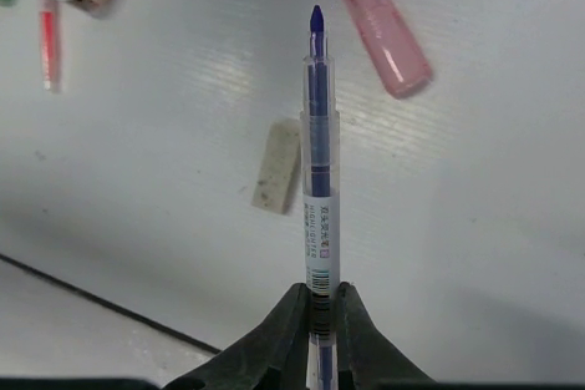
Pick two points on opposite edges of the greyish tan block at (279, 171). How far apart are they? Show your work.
Real size ≈ 5.9 cm
Endpoints: (270, 210), (293, 118)
Size in the image = sqrt((293 - 270)^2 + (210 - 118)^2) = 95 px
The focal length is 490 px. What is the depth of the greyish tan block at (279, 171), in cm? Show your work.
Depth = focal length * real size / size in the image = 490 * 5.9 / 95 = 30.4 cm
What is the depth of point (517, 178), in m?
0.273
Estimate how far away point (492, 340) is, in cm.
28.4
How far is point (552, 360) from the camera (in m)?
0.277
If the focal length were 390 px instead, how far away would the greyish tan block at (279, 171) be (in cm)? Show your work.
Depth = focal length * real size / size in the image = 390 * 5.9 / 95 = 24.2 cm
